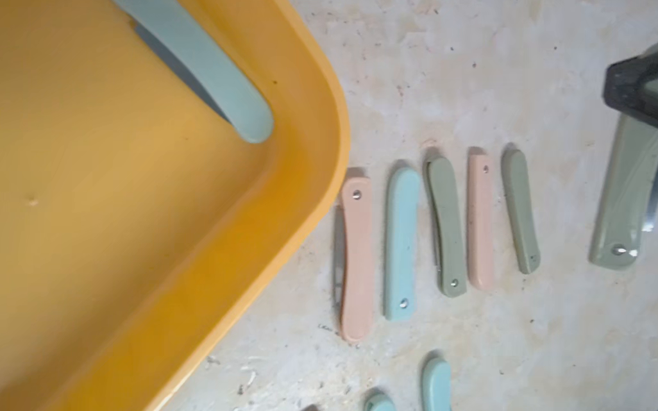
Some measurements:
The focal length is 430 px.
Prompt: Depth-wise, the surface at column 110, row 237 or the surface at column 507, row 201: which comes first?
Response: surface at column 110, row 237

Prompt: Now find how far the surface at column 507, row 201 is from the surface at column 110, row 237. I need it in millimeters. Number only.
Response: 292

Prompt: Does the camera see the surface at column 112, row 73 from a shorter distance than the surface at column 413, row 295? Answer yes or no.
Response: Yes

